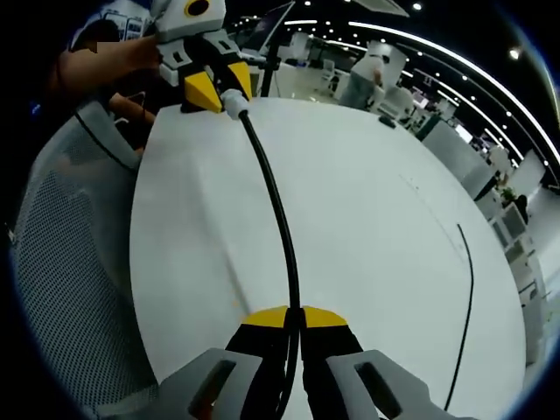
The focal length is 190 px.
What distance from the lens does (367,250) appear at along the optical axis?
0.24 metres

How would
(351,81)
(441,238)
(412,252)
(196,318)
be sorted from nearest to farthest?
(196,318), (412,252), (441,238), (351,81)

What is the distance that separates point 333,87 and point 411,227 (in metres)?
4.32

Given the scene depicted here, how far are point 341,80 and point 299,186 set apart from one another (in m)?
4.10

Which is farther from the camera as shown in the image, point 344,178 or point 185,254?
point 344,178

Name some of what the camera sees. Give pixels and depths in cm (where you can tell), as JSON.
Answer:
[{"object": "cable", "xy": [278, 207]}, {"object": "gland", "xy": [233, 103], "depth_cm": 12.7}]

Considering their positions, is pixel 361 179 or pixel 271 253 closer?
pixel 271 253

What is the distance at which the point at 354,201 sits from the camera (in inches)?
11.78

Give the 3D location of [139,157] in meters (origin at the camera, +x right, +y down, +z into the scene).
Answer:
(-0.282, -0.112, 0.255)

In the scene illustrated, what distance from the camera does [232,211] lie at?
231 mm

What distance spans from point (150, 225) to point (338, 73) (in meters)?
4.52

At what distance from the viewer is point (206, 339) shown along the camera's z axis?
13.2 cm

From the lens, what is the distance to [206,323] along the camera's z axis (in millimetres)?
143

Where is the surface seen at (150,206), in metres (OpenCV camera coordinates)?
(-0.188, -0.015, 0.204)

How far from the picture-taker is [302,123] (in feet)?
1.50

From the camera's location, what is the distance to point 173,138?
12.15 inches

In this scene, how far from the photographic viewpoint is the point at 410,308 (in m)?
0.19

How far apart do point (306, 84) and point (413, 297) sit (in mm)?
4812
